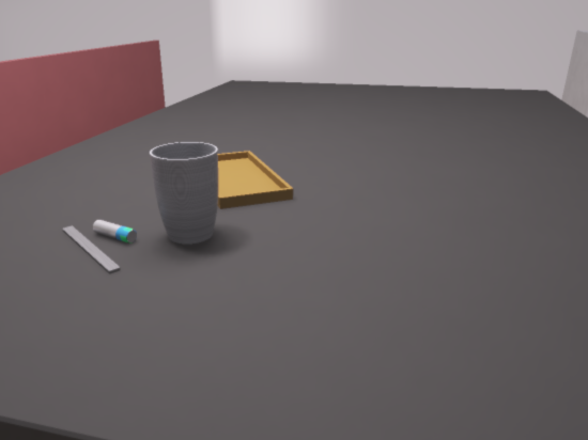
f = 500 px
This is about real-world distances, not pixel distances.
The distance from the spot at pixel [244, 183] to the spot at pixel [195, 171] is 20 cm.
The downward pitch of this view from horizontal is 23°.
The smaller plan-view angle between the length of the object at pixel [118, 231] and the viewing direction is 61°.
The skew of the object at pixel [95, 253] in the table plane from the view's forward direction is 42°.
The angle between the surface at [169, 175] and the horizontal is 89°.
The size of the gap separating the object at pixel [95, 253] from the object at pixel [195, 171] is 6 cm.
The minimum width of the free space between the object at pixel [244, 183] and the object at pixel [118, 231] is 11 cm.
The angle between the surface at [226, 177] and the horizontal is 0°.
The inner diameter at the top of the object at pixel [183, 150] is 6 cm.
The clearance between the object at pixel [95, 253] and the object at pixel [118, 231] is 1 cm.
